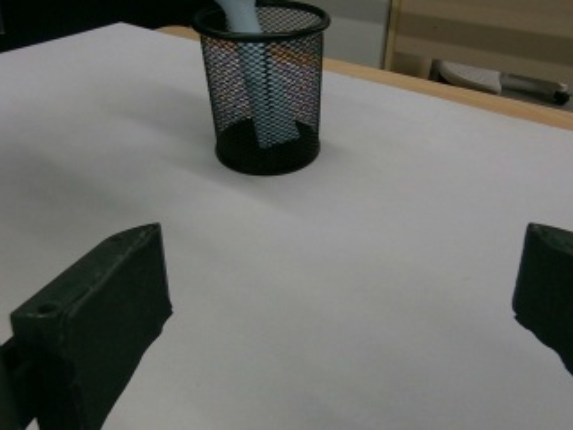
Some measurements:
[request] Which of these is closer to the viewer: the spot at column 278, row 147 or the spot at column 545, row 115? Tell me briefly.
[reply] The spot at column 278, row 147 is the nearer one.
[request] Give the depth of the spot at column 92, row 169 relative to the camera. Tell me briefly.
[reply] It's about 29.6 cm away.
[request] Compared with the spot at column 269, row 334, is the spot at column 523, row 72 farther from the camera? Return a boolean.
[reply] true
[request] Do you think the spot at column 396, row 276 or the spot at column 410, row 67 is closer to the camera? Tell me briefly.
[reply] The spot at column 396, row 276 is closest.
[request] What is the distance between the spot at column 92, row 169 and the spot at column 278, row 147, measured point to point? Tell me briefly.
[reply] It's about 14.1 cm.
